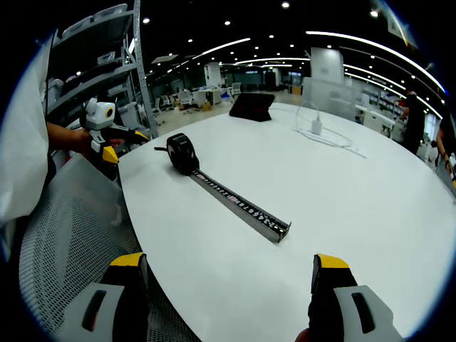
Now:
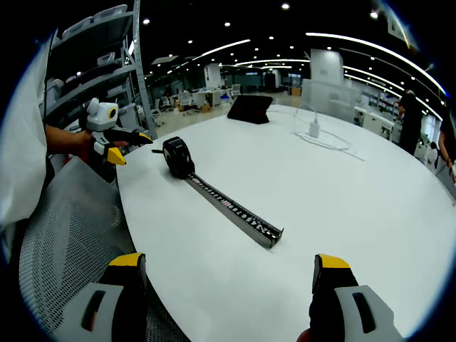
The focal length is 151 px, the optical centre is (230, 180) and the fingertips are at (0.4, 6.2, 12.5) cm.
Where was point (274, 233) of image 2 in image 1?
[281, 227]
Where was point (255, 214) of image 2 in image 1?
[262, 209]
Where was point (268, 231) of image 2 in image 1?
[276, 226]
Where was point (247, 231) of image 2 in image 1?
[255, 226]
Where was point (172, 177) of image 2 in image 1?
[176, 174]
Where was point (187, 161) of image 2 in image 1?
[191, 157]
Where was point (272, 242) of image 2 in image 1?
[280, 236]
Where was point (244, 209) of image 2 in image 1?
[250, 204]
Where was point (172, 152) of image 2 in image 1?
[177, 148]
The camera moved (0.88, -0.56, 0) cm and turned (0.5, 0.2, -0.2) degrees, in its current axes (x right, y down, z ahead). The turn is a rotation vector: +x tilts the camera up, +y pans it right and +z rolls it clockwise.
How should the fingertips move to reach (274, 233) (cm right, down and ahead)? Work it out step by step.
Same point in image 1: (281, 227)
Lens distortion: small
Without the rotation = (281, 227) rotated by (-0.5, -0.2, 0.2) degrees = (280, 229)
Parallax in x = 280 - 274 = 6 px, too small to triangulate
Depth ~ 18.4 cm
Right of the camera ~ 5.8 cm
Down from the camera ~ 7.0 cm
Offset = (right, down, depth) - fingertips = (5.8, 7.0, 18.4) - (0.4, 6.2, 12.5) = (5.4, 0.8, 5.9) cm
Is that point where the fingertips would close? no
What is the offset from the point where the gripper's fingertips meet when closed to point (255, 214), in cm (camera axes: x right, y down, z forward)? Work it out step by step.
Same point in image 1: (262, 209)
Lens distortion: small
Without the rotation = (262, 209) rotated by (-0.5, -0.2, 0.2) degrees = (261, 210)
Parallax in x = 261 - 255 = 6 px, too small to triangulate
Depth ~ 21.6 cm
Right of the camera ~ 3.7 cm
Down from the camera ~ 5.0 cm
Offset = (right, down, depth) - fingertips = (3.7, 5.0, 21.6) - (0.4, 6.2, 12.5) = (3.3, -1.2, 9.1) cm
Is that point where the fingertips would close? no
